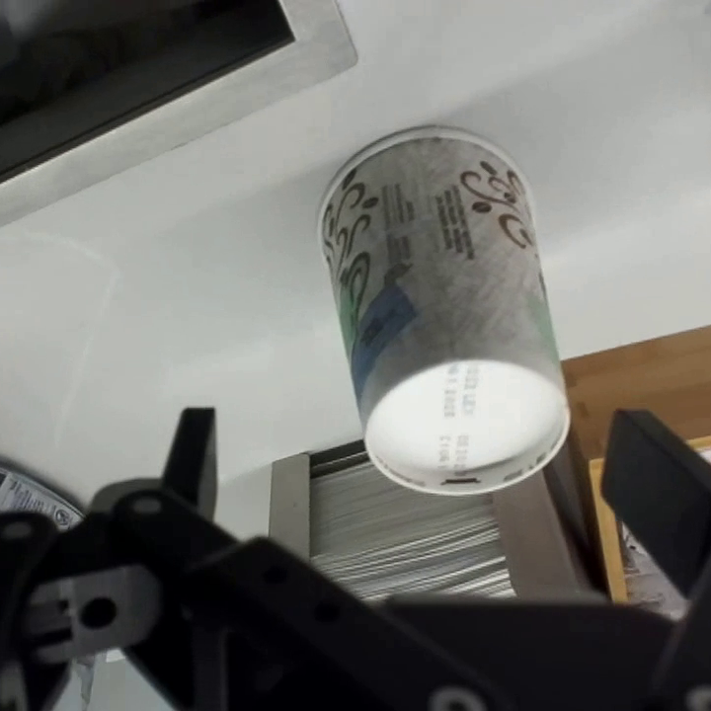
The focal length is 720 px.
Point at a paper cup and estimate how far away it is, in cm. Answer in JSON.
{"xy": [428, 215], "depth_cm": 24.1}
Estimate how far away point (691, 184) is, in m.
0.282
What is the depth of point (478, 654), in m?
0.086
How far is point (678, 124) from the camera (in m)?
0.266
